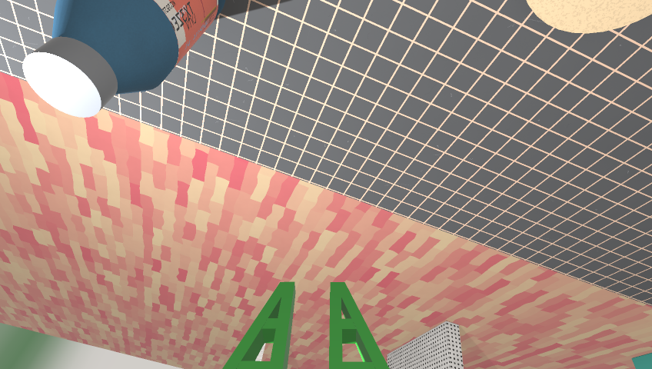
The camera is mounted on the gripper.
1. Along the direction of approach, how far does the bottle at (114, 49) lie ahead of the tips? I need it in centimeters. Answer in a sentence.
The approach depth from the fingertips to the bottle at (114, 49) is about 7.9 centimeters.
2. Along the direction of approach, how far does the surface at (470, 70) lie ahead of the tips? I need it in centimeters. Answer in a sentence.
The approach depth from the fingertips to the surface at (470, 70) is about 17.4 centimeters.
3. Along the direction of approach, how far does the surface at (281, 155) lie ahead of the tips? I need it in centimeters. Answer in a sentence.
The approach depth from the fingertips to the surface at (281, 155) is about 21.8 centimeters.
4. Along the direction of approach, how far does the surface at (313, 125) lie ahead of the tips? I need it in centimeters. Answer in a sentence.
The approach depth from the fingertips to the surface at (313, 125) is about 20.4 centimeters.
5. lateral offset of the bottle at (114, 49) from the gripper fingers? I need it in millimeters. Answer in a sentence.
The TCP must translate sideways to align with the bottle at (114, 49), by 87 millimeters to the left.
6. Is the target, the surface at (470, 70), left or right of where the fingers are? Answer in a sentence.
Horizontally, the surface at (470, 70) is offset from the gripper to the right.
